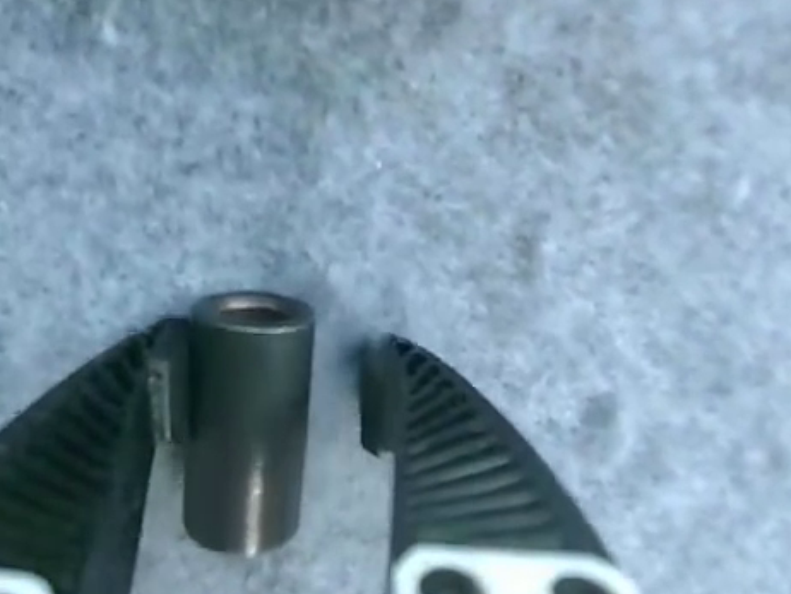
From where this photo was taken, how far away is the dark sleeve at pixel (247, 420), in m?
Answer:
0.106
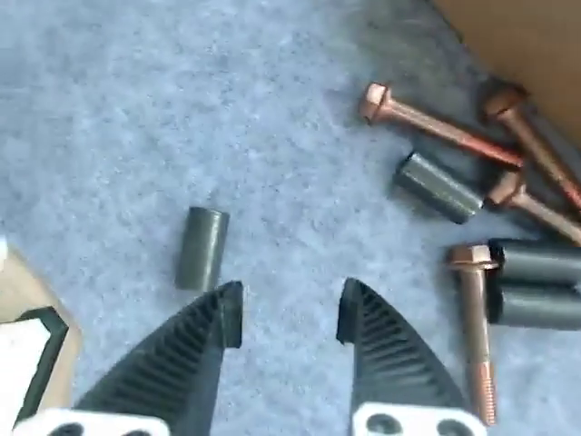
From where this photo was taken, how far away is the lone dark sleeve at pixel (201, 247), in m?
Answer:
0.177
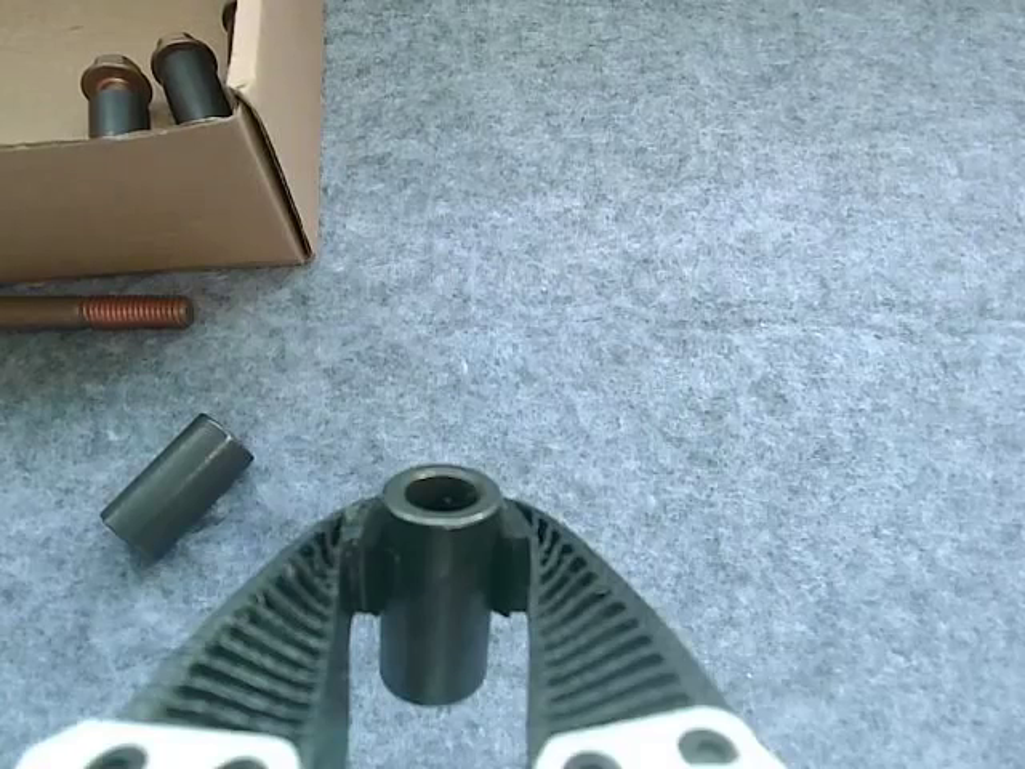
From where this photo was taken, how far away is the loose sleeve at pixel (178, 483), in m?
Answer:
0.178
